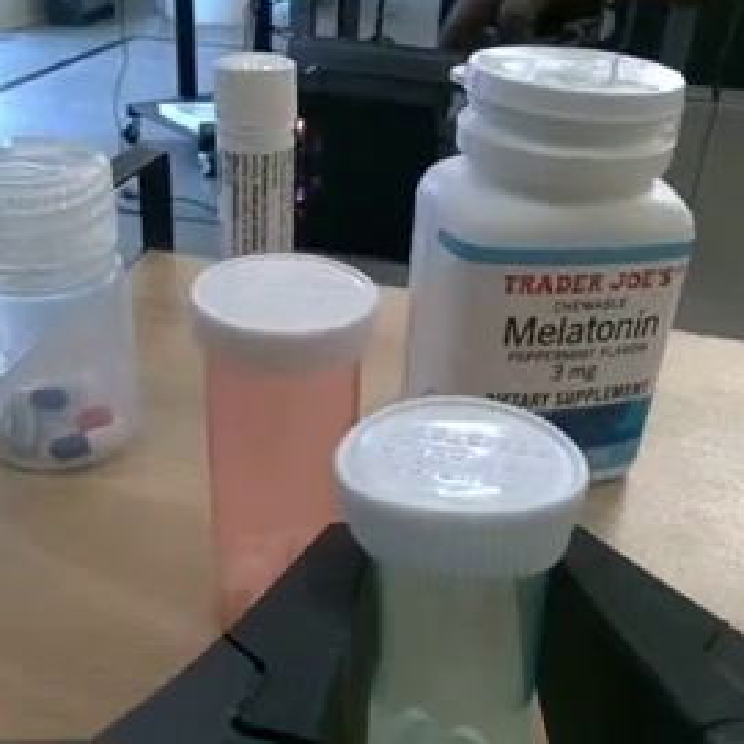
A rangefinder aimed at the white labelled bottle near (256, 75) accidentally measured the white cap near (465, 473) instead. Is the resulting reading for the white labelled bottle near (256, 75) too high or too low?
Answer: too low
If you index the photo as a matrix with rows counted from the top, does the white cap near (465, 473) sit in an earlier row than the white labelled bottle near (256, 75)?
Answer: no
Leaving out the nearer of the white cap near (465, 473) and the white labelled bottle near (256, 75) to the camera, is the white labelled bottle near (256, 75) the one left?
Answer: yes
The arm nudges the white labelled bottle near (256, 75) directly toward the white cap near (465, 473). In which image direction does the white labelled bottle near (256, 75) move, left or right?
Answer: right
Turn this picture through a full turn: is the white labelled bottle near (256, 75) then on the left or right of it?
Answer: left
